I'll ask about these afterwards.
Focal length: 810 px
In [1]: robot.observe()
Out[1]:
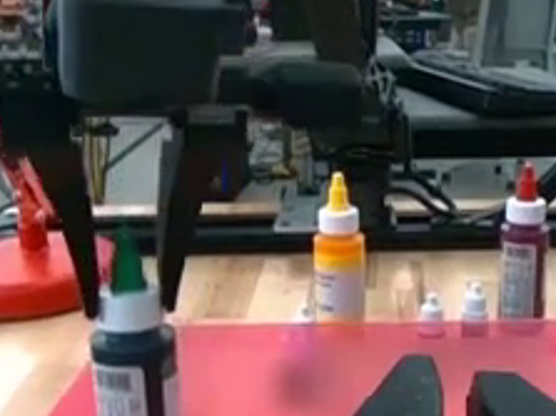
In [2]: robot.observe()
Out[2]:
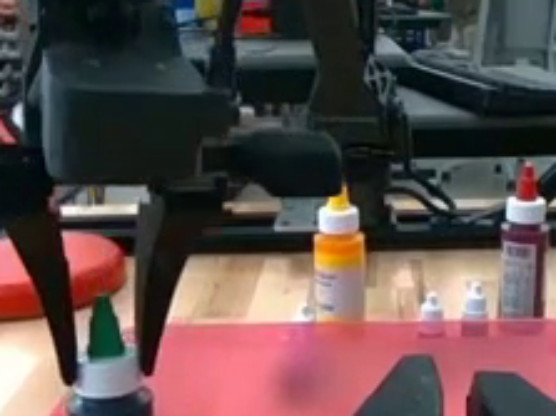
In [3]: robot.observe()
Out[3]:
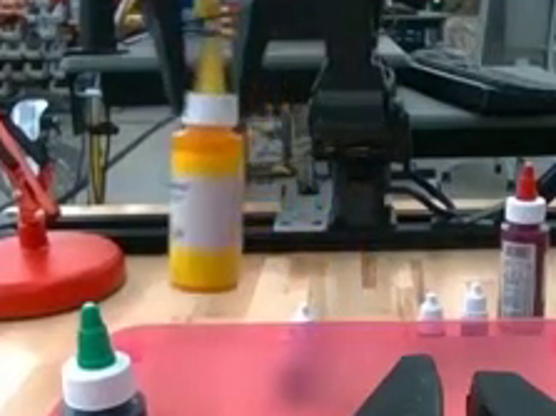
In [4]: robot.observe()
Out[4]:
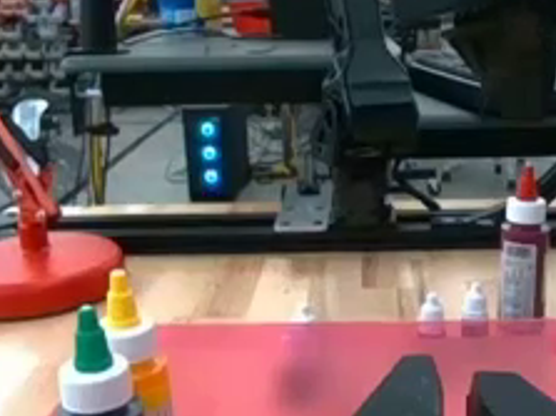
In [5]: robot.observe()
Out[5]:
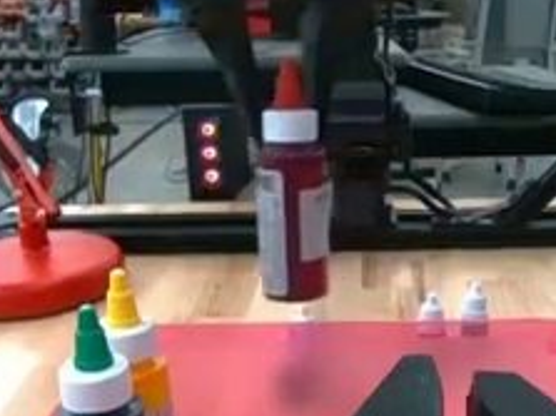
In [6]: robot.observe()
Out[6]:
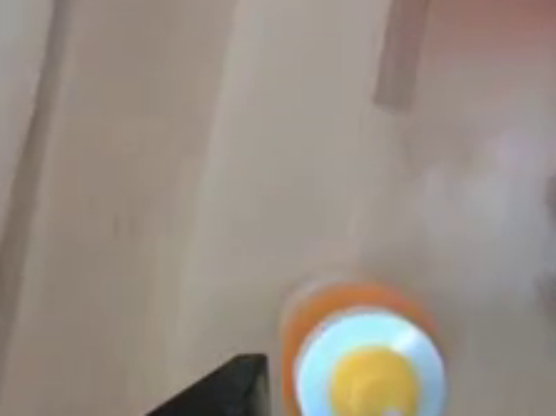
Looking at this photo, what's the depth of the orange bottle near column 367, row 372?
137 mm.

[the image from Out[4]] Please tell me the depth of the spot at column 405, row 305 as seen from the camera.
687 mm.

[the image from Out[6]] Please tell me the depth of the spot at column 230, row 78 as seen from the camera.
239 mm.

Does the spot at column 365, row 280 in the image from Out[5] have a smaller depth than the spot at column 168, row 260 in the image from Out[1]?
No.

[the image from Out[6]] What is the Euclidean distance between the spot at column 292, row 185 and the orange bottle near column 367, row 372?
107 mm.

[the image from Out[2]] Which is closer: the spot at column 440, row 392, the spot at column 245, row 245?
The spot at column 440, row 392.

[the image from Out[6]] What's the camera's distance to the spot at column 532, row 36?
239 mm.

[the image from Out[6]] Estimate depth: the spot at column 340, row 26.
240 mm.

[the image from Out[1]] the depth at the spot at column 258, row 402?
452 mm.

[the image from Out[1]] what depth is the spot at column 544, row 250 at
562 mm.

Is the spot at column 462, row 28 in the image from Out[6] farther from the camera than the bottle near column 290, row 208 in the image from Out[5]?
No.

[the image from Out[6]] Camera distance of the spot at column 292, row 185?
238 mm.

